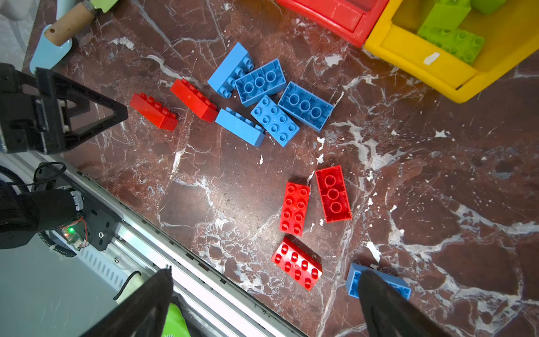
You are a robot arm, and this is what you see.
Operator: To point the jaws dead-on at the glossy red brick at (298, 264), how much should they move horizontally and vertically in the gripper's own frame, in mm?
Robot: 51 right, 135 down
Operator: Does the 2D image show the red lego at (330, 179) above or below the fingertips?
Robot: above
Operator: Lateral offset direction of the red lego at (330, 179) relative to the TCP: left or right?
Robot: right
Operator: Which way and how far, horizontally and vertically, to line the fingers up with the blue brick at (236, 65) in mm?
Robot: 30 left, 90 up
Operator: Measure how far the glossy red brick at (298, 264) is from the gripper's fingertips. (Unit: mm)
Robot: 183
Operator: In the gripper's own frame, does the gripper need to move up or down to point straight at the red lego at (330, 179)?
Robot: down
